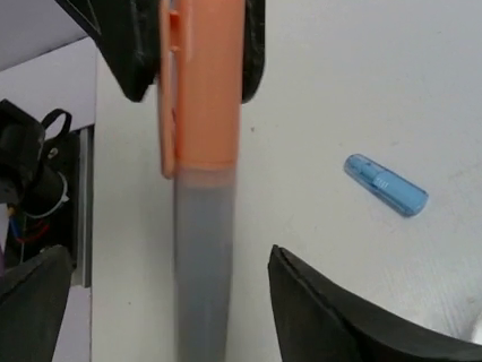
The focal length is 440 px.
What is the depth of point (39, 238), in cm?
53.3
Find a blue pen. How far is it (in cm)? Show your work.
Pixel: (397, 191)
Endpoints: (345, 162), (422, 208)
Apparent size = √((422 − 345)² + (208 − 162)²) = 90 px
Physical size ≈ 8.5 cm
Distance from the camera = focal length × physical size ÷ apparent size = 440 × 8.5 ÷ 90 = 41.6 cm
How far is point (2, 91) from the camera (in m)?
0.723
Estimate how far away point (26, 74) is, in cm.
72.2
